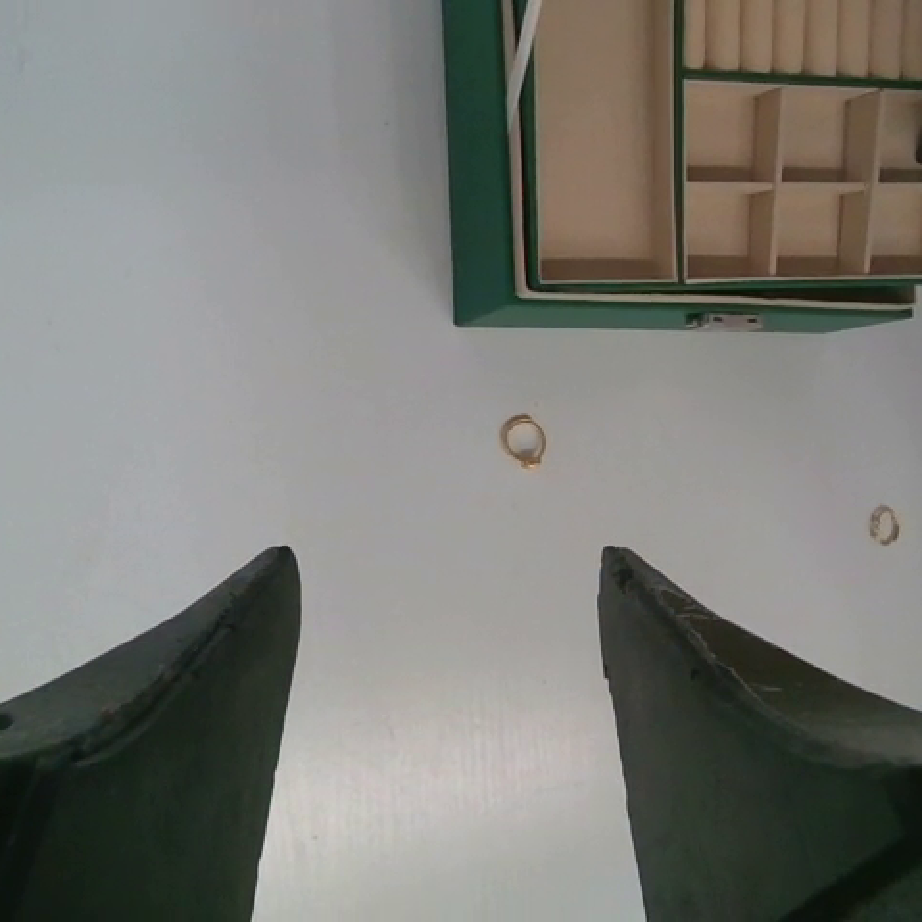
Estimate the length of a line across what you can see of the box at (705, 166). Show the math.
True span ≈ 21.8 cm
Edges: (450, 166), (921, 166)
Apparent span = 921 − 450 = 471 px
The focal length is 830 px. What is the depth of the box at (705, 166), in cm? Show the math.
Distance from the camera = focal length × true span / apparent span = 830 × 21.8 / 471 = 38.4 cm
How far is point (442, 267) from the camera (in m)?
0.38
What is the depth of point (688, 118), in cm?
35.0
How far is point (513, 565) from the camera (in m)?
0.40
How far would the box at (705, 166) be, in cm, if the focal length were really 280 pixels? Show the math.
Distance from the camera = focal length × true span / apparent span = 280 × 21.8 / 471 = 13.0 cm
